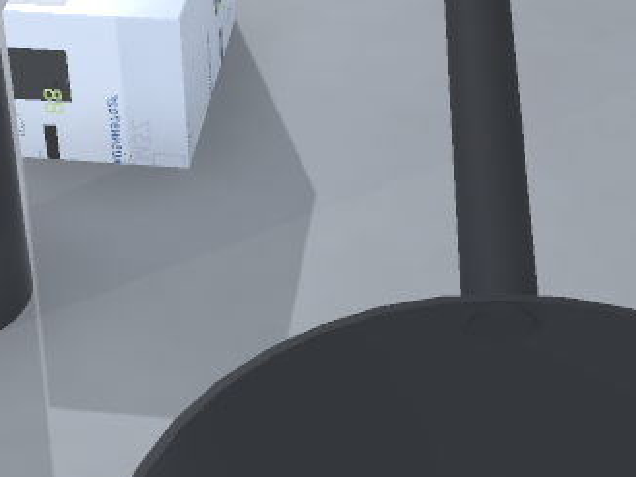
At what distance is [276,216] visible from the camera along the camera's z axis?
665 millimetres

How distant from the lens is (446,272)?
2.092 ft

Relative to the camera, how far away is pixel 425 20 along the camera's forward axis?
0.782 metres

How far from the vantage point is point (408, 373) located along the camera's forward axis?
462mm

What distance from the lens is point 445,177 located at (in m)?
0.685

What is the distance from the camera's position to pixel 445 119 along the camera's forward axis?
718mm

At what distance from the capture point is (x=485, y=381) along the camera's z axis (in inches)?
18.44

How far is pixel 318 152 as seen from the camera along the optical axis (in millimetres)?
699
